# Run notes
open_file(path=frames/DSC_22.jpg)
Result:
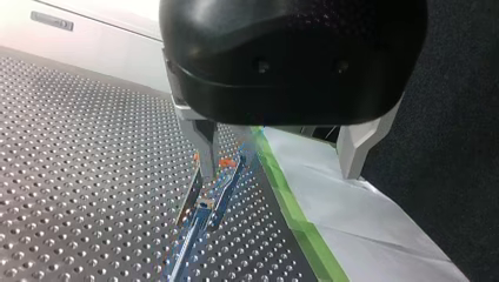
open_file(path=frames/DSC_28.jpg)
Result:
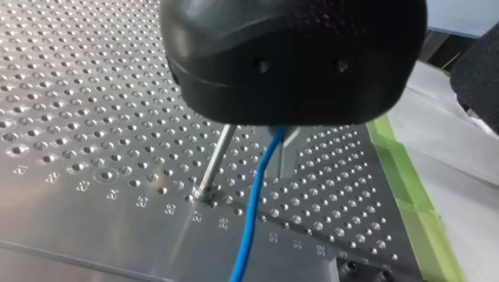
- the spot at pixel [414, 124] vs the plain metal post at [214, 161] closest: the plain metal post at [214, 161]
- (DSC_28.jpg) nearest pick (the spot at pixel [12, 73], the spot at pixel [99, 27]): the spot at pixel [12, 73]
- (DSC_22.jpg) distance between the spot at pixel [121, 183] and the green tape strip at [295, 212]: 0.26 meters
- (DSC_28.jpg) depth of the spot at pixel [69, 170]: 0.25 meters
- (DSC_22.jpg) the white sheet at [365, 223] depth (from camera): 0.64 meters
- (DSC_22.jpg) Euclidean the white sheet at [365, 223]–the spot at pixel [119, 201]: 0.42 meters
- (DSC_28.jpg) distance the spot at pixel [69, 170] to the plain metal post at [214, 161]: 0.10 meters
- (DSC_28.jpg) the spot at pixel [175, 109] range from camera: 0.34 meters
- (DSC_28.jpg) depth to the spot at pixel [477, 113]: 0.76 meters
